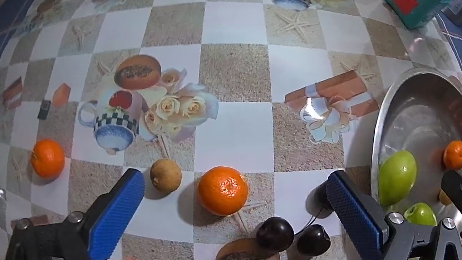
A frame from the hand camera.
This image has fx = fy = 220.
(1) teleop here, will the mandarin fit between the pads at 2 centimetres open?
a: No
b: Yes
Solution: a
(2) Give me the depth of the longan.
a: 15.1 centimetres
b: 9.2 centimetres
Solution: a
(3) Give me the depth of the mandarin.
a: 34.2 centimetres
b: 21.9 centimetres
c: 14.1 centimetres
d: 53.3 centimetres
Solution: c
